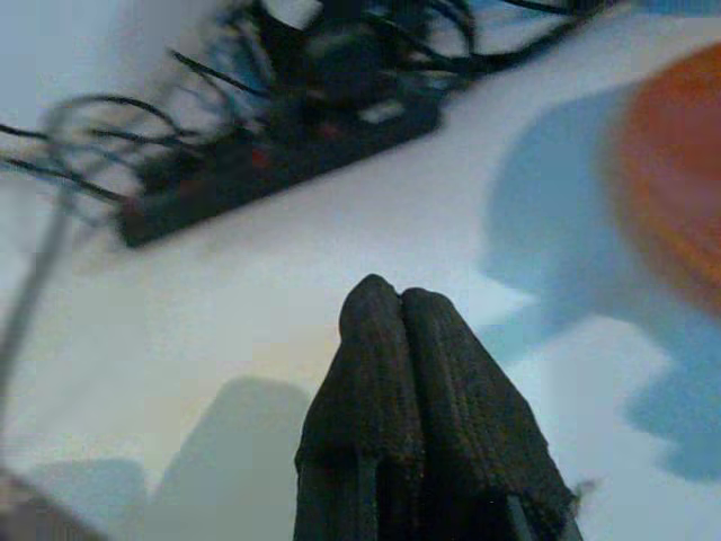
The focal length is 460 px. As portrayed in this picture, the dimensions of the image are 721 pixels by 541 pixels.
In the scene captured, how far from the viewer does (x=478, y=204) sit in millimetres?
212

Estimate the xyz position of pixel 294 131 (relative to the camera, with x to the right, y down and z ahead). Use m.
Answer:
(-0.047, -0.090, 0.294)

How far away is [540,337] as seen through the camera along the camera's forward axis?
143 mm

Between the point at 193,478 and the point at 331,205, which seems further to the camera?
the point at 331,205

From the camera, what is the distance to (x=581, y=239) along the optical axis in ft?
0.553

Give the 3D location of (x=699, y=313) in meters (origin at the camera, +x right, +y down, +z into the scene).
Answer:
(0.094, 0.012, 0.128)

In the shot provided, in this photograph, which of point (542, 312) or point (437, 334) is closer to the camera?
point (437, 334)

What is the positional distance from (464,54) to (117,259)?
295 millimetres

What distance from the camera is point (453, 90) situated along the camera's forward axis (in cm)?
32.5

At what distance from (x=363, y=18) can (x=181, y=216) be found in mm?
173

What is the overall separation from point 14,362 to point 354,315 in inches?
11.10

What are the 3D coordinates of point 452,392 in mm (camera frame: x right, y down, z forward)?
(12, 17, 64)

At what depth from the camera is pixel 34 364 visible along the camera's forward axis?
0.838 ft

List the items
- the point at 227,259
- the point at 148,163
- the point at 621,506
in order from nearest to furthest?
the point at 621,506 < the point at 227,259 < the point at 148,163

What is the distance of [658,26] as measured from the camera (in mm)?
289

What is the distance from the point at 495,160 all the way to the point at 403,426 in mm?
202

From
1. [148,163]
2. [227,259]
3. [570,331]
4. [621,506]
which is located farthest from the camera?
[148,163]

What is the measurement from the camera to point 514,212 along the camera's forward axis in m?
0.197

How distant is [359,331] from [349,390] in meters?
0.012

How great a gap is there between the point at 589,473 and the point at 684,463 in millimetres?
20

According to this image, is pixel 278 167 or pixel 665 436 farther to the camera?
pixel 278 167

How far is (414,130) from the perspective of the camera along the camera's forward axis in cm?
28.4

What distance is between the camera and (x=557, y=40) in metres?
0.324
